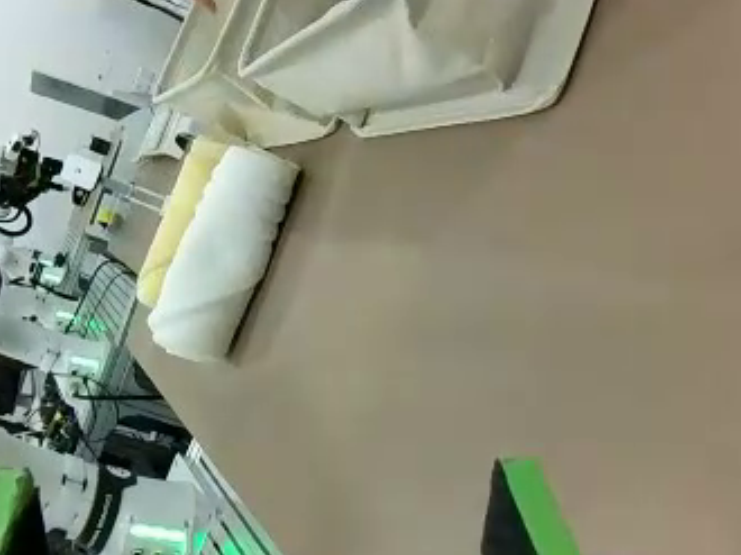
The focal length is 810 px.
will need to grip the white roll, how wide is it Answer: 8.2 cm.
what length is the white roll Answer: 20.7 cm.
Distance of the white roll from the lens? Answer: 74.8 cm.
